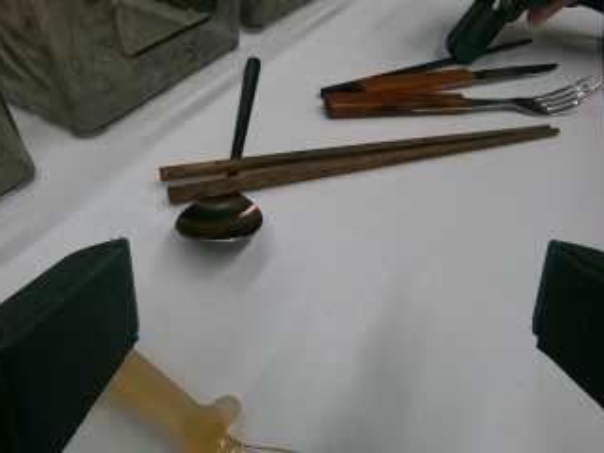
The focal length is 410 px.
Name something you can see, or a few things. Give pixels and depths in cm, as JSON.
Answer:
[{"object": "dark spoon", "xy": [219, 218], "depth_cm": 17.3}, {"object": "pale amber utensil handle", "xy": [172, 404], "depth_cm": 12.9}]

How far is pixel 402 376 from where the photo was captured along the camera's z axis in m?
0.148

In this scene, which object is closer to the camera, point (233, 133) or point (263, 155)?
point (263, 155)

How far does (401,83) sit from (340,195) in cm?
11.4

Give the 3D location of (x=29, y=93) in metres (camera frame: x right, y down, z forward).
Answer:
(-0.143, -0.070, 0.212)

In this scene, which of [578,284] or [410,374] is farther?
[410,374]

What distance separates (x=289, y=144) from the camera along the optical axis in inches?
9.19

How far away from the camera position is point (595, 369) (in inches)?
2.77

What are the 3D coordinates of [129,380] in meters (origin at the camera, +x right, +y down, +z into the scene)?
(-0.055, 0.049, 0.129)

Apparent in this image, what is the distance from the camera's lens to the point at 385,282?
6.90 inches

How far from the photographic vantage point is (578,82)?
32.4 cm

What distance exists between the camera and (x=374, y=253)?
0.185 meters

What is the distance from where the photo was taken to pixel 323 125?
249 mm

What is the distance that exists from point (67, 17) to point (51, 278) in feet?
0.533

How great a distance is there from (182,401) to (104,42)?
6.78 inches

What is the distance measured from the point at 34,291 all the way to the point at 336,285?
122 mm

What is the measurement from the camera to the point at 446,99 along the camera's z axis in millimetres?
270

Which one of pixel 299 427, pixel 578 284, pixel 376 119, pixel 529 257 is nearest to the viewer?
pixel 578 284
